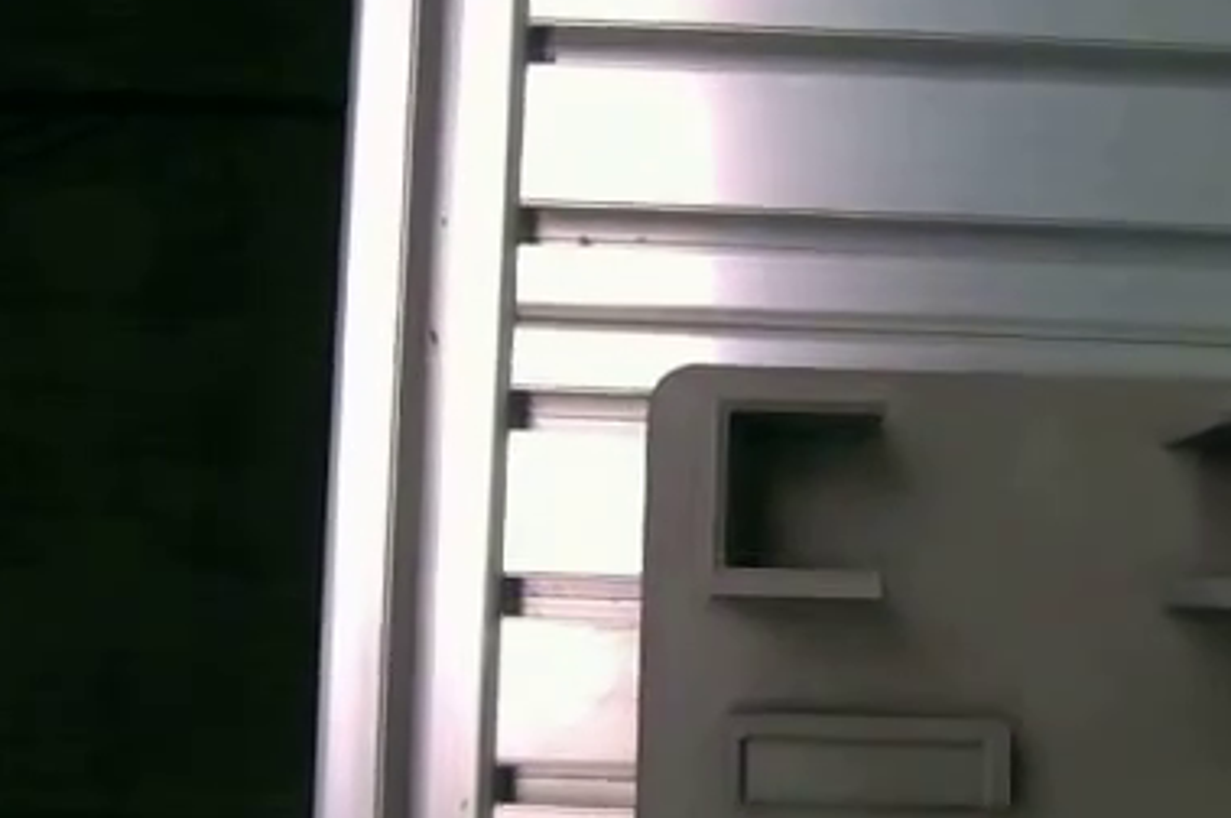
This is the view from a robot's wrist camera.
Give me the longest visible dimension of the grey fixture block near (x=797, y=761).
5.5 centimetres.

